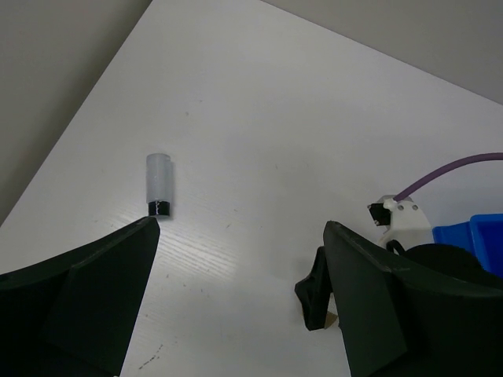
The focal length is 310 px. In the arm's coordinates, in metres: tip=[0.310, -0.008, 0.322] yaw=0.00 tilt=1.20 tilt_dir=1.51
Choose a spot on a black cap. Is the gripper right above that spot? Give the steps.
Black cap: at (156, 207)
Going straight down, the gripper lands at: (214, 269)
Gap right in the picture ~ -0.085 m
Gap up in the picture ~ 0.079 m
Picture right, in the arm's axes = (cos(yaw), sin(yaw)) = (cos(0.00), sin(0.00)) = (1.000, 0.000)
Picture up, in the arm's axes = (-sin(yaw), cos(yaw)) = (0.000, 1.000)
Move = gap right * picture right + gap up * picture up = -0.085 * (1.000, 0.000) + 0.079 * (0.000, 1.000) = (-0.085, 0.079) m
Goal = tip + move = (0.310, -0.008) + (-0.085, 0.079) = (0.225, 0.071) m
Distance to move = sqrt((-0.085)**2 + 0.079**2) = 0.116 m
Lined up (within 0.02 m)? 0.116 >= 0.02, so no
